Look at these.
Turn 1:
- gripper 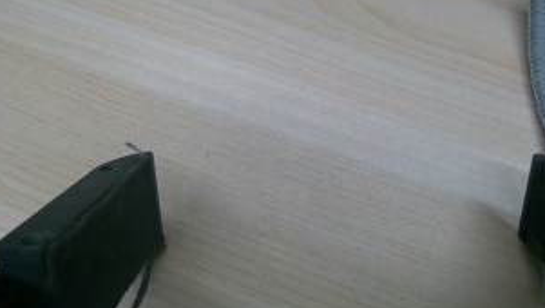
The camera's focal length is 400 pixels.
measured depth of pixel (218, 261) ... 9.7 centimeters
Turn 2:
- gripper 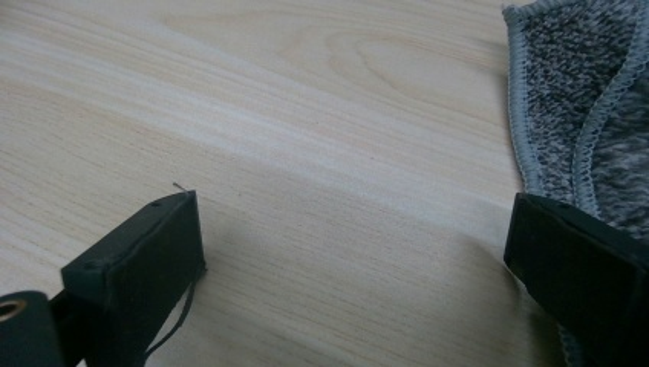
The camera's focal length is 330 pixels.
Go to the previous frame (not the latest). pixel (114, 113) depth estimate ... 11.8 centimeters
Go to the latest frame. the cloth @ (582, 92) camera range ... 11.2 centimeters
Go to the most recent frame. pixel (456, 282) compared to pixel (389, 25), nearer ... Pixel (456, 282)
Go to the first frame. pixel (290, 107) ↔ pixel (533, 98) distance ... 7.3 centimeters
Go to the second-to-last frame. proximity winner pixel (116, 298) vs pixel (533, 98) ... Pixel (116, 298)
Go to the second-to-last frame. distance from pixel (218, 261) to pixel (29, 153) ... 6.3 centimeters
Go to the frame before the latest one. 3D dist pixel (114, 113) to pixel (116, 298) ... 6.2 centimeters
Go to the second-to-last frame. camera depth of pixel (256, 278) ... 9.5 centimeters
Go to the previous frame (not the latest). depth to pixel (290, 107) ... 11.5 centimeters
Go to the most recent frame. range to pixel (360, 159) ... 11.5 centimeters
